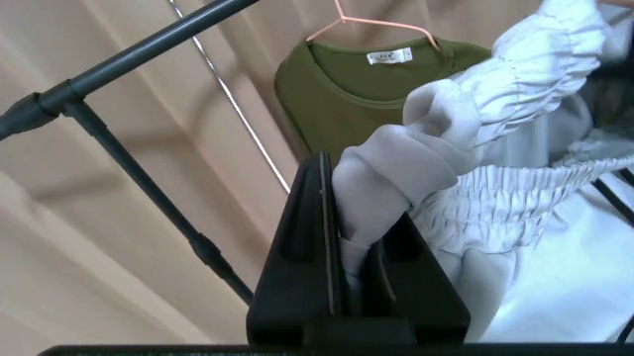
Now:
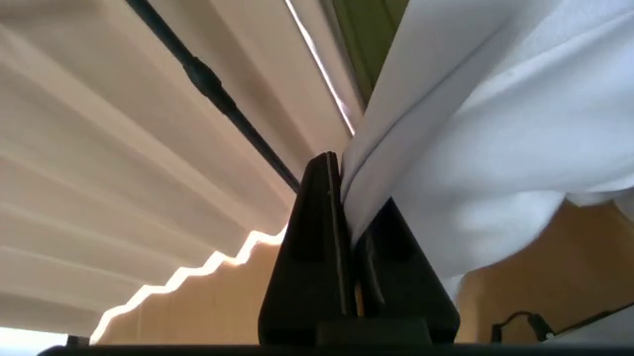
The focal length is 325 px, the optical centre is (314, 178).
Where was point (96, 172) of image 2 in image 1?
[84, 325]
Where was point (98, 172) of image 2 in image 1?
[86, 325]
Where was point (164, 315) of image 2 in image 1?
out of view
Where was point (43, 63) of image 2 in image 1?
[64, 231]
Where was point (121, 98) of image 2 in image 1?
[124, 256]
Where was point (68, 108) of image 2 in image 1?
[75, 266]
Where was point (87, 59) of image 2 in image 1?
[103, 226]
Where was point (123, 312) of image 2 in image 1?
out of view
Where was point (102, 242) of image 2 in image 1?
out of view
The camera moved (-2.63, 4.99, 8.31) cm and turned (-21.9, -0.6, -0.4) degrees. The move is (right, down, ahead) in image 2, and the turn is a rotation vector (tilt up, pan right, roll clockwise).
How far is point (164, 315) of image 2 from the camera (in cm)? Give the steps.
In image 1: out of view, so can't triangulate
Estimated depth: about 133.2 cm
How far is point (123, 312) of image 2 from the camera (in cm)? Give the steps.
In image 1: out of view, so can't triangulate
Estimated depth: about 142.6 cm
